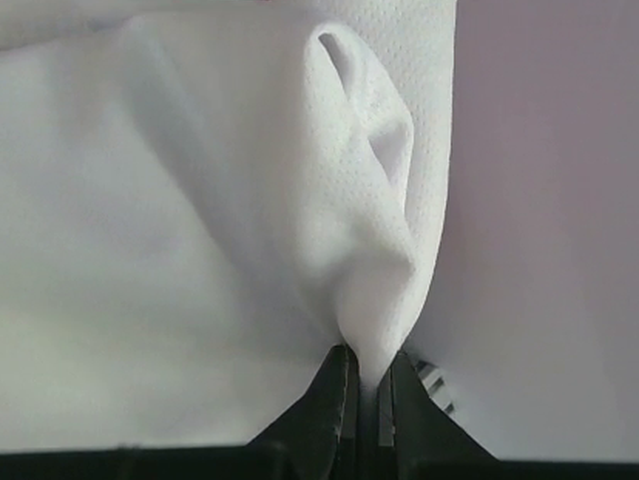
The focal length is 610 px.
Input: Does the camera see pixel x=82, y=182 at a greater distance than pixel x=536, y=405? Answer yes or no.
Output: no
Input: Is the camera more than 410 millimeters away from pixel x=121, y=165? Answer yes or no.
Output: no
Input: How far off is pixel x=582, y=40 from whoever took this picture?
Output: about 211 millimeters
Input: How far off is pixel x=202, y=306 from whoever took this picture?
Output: about 178 millimeters
